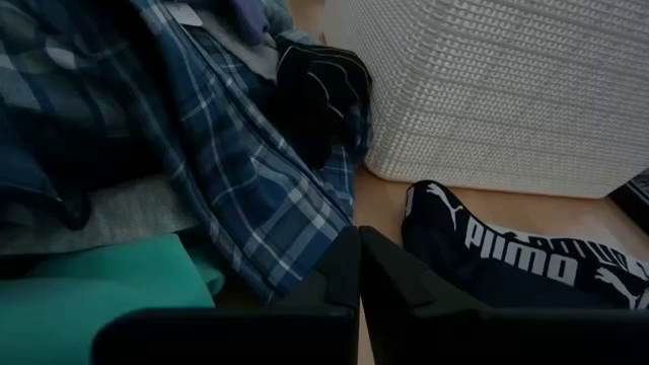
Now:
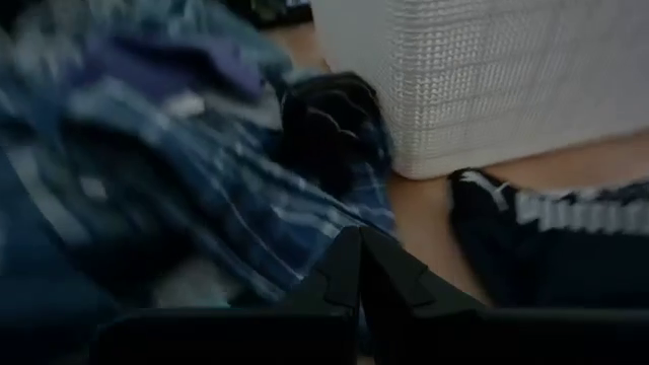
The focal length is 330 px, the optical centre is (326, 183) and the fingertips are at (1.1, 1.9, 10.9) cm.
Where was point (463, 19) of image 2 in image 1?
[482, 39]
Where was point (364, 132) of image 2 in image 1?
[350, 116]
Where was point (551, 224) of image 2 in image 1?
[490, 253]
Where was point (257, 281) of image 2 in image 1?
[213, 225]
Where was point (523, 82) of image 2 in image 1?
[507, 120]
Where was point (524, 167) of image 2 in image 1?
[475, 198]
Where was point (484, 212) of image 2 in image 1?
[437, 225]
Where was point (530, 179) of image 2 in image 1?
[479, 210]
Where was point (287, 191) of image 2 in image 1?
[265, 143]
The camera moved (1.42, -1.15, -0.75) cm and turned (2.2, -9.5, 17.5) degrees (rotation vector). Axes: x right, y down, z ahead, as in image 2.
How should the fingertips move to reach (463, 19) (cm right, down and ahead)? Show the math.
Match in image 1: (482, 39)
Lens distortion: small
With the camera's turn undone = (482, 39) rotated by (-2.2, 9.5, -17.5) degrees = (496, -9)
Shift in x = 496 − 463 = 33 px
Pixels from centre = 496 − 326 = 170 px
Depth = (focal length × move right − pixels from centre × move ahead) ÷ shift = (330 × 1.42 − 170 × (-0.75)) ÷ 33 = (468.6 − (-127.5)) ÷ 33 = 596.1 ÷ 33 = 18.1 cm
Right of the camera = (x − centre x) × depth ÷ focal length = (463 − 326) × 18.1 ÷ 330 = 7.5 cm
Down from the camera = (y − centre y) × depth ÷ focal length = (19 − 183) × 18.1 ÷ 330 = -9.0 cm
From the fingertips = (right, down, depth) − fingertips = (7.5, -9.0, 18.1) − (1.1, 1.9, 10.9) = (6.4, -10.9, 7.2) cm
Between the fingers? no
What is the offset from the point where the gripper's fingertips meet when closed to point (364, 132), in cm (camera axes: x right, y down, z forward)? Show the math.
Match in image 1: (350, 116)
Lens distortion: small
With the camera's turn undone = (350, 116) rotated by (-2.2, 9.5, -17.5) degrees = (385, 115)
Shift in x = 385 − 364 = 21 px
Pixels from centre = 385 − 326 = 59 px
Depth = (focal length × move right − pixels from centre × move ahead) ÷ shift = (330 × 1.42 − 59 × (-0.75)) ÷ 21 = (468.6 − (-44.25)) ÷ 21 = 512.85 ÷ 21 = 24.4 cm
Right of the camera = (x − centre x) × depth ÷ focal length = (364 − 326) × 24.4 ÷ 330 = 2.8 cm
Down from the camera = (y − centre y) × depth ÷ focal length = (132 − 183) × 24.4 ÷ 330 = -3.8 cm
From the fingertips = (right, down, depth) − fingertips = (2.8, -3.8, 24.4) − (1.1, 1.9, 10.9) = (1.7, -5.7, 13.5) cm
Between the fingers? no
